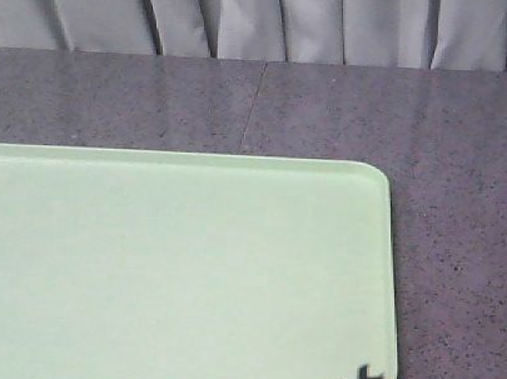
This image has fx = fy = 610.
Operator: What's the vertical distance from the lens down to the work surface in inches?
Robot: 11.6
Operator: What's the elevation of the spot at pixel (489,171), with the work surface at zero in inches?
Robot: 0.0
